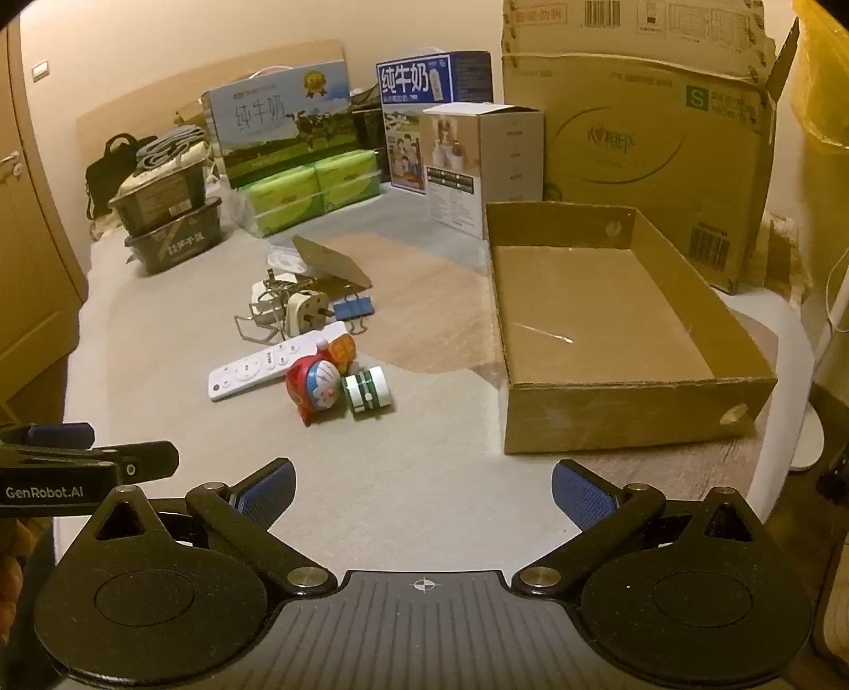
the green-white spool width, estimated	3.4 cm.
shallower of the white remote and the green-white spool	The green-white spool.
lens-to-open cardboard box distance	37.4 cm.
